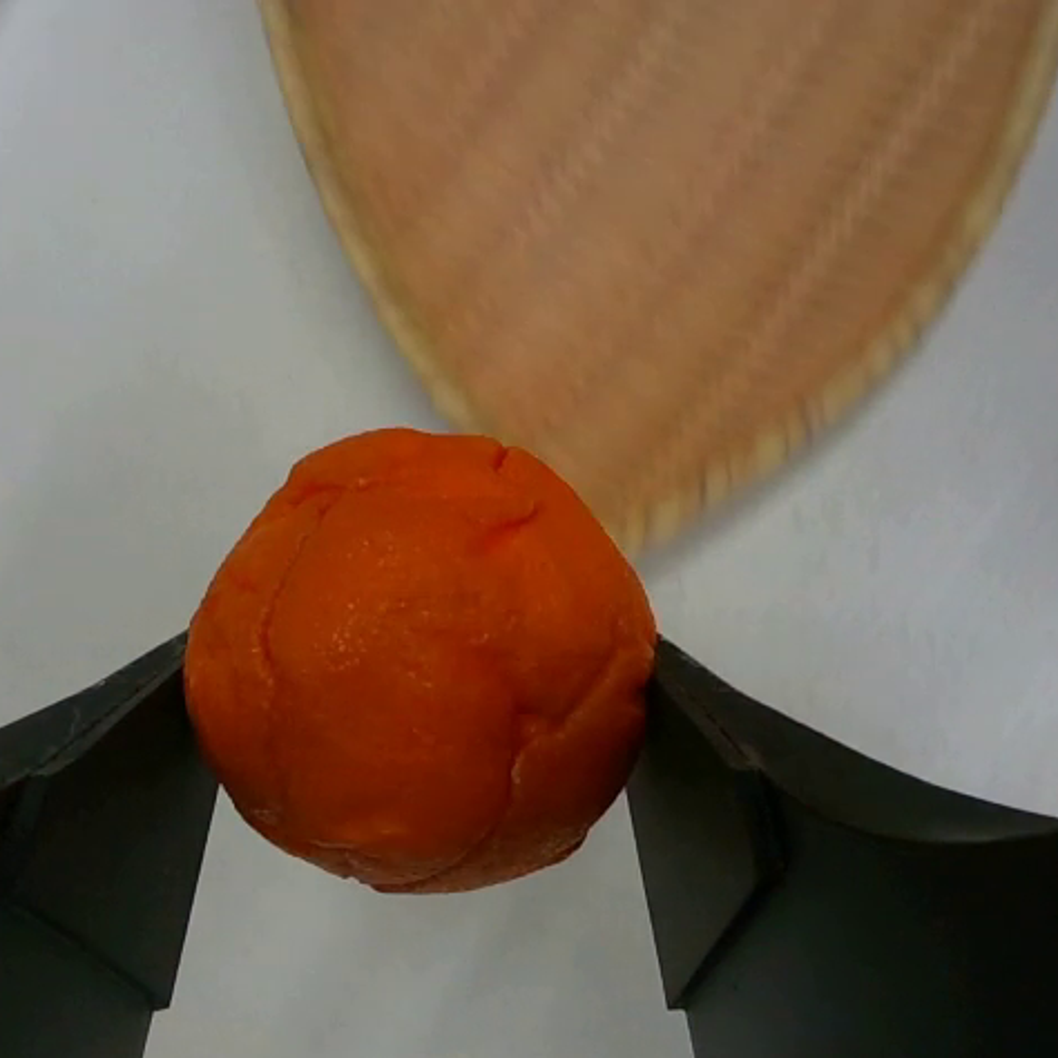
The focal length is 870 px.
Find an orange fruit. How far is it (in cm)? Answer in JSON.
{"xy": [422, 659], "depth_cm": 10.0}
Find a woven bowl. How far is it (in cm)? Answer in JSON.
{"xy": [688, 224], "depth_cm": 26.1}
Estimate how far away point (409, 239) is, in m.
0.27
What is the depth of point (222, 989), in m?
0.29
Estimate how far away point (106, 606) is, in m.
0.31
